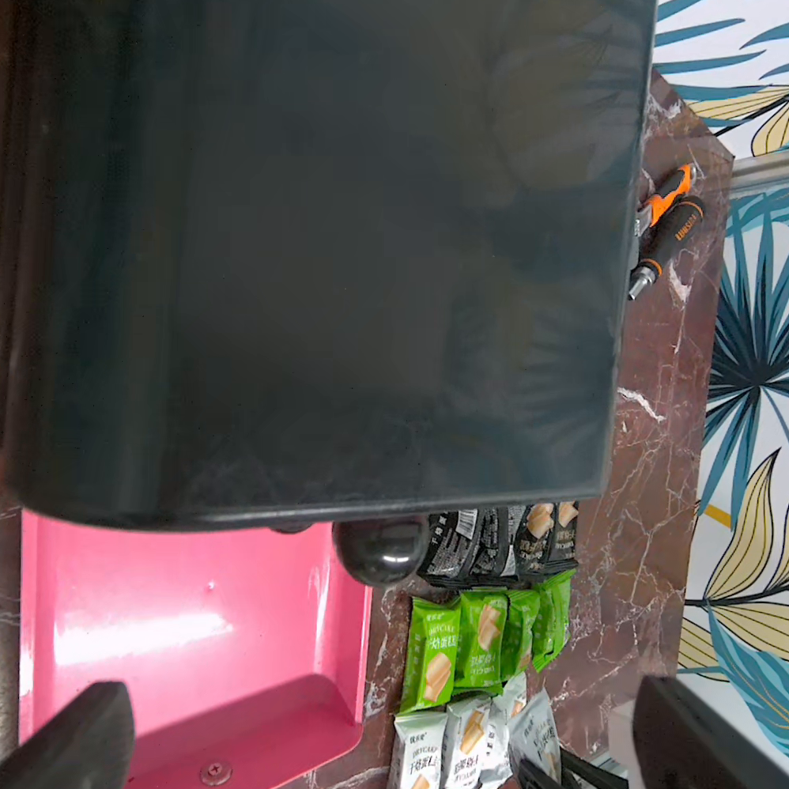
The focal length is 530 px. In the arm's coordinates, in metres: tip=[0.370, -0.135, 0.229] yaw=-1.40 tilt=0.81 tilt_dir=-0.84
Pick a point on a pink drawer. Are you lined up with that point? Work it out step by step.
Pink drawer: pixel (191, 625)
Going straight down, the gripper lands at: (89, 490)
Gap right in the image ≈ 0.046 m
Gap up in the image ≈ -0.076 m
Image right, in the arm's axes = (cos(yaw), sin(yaw)) = (cos(-1.40), sin(-1.40)) = (0.170, -0.985)
Image up, in the arm's axes = (-sin(yaw), cos(yaw)) = (0.985, 0.170)
Move = gap right × image right + gap up × image up = 0.046 × (0.170, -0.985) + (-0.076) × (0.985, 0.170) = (-0.067, -0.058) m
New position = tip + move = (0.370, -0.135) + (-0.067, -0.058) = (0.303, -0.193) m
Distance to move = √((-0.067)² + (-0.058)²) = 0.089 m
Lined up (within 0.02 m)? 0.089 ≥ 0.02, so no
